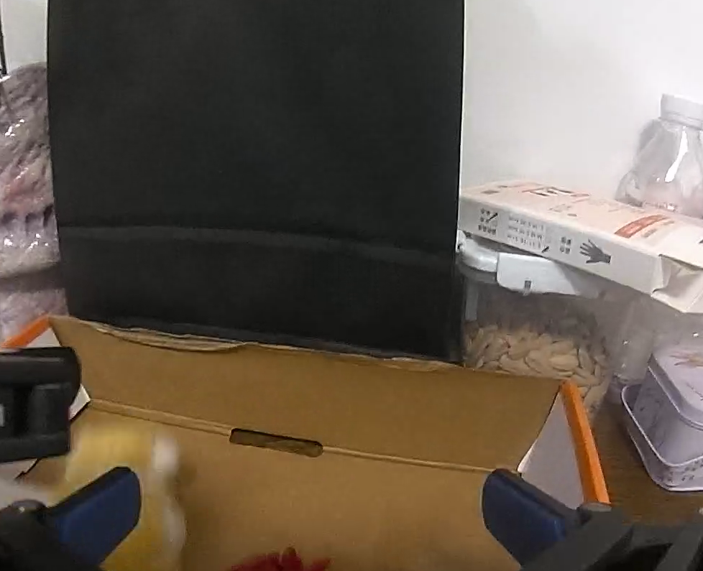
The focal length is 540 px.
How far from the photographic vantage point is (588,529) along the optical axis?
0.077 metres

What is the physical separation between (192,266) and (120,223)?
55 mm

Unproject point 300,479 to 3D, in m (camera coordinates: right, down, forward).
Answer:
(-0.028, 0.109, 0.288)

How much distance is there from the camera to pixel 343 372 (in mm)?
285

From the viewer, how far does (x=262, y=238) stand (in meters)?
0.293

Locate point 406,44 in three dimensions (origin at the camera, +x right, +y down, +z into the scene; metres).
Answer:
(0.027, -0.114, 0.233)

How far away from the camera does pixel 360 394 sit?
288 mm

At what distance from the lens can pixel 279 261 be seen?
0.970 ft

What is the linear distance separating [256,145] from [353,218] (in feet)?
0.211

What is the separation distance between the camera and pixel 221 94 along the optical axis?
0.268 m

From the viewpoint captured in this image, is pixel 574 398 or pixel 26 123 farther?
pixel 26 123

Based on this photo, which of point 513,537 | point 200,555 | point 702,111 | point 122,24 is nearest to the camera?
point 513,537

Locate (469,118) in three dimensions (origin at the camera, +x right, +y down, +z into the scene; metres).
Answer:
(0.083, -0.118, 0.357)

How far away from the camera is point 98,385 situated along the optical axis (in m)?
0.329

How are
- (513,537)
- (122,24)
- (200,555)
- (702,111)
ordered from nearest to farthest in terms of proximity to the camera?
(513,537)
(200,555)
(122,24)
(702,111)

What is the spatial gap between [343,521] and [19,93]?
1.093 feet

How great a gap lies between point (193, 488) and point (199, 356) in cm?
7.6

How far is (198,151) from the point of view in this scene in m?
0.283

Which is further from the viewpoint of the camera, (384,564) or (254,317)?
(254,317)

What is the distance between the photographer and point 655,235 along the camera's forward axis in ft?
0.795

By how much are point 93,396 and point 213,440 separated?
9.8 centimetres

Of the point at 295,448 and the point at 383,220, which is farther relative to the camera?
the point at 295,448

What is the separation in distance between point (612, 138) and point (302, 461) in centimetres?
30.4
